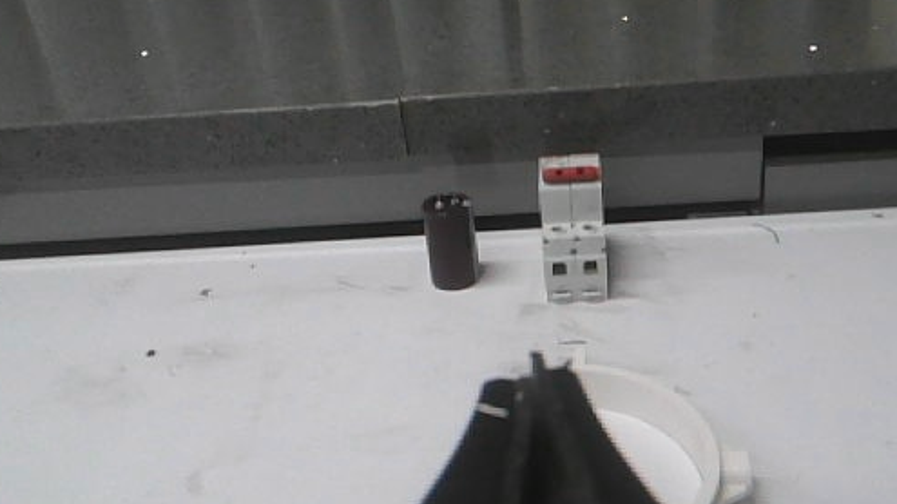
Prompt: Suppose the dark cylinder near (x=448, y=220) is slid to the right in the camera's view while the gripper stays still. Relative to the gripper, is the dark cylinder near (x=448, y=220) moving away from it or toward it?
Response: toward it

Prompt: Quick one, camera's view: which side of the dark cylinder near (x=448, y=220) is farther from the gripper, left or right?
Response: left

